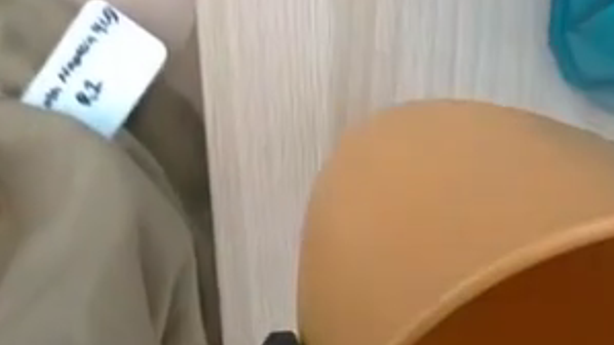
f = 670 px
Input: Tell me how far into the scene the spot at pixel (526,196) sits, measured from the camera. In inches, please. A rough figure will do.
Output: 3
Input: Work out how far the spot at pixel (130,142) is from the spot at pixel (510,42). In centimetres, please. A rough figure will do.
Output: 13
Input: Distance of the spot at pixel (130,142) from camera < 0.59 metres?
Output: Yes.
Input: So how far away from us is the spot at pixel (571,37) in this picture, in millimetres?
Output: 215
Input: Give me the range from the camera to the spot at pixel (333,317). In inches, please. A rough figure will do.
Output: 4
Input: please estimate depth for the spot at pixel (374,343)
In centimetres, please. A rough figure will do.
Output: 8
